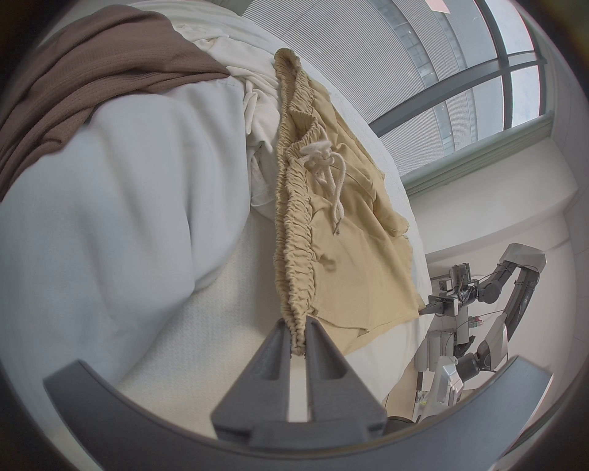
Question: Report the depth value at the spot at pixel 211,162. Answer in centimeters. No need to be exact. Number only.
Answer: 9

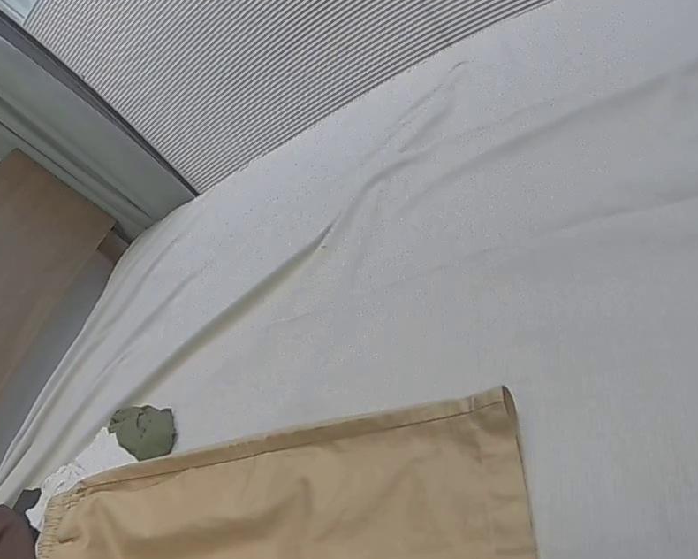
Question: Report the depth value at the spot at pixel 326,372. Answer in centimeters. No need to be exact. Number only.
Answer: 44

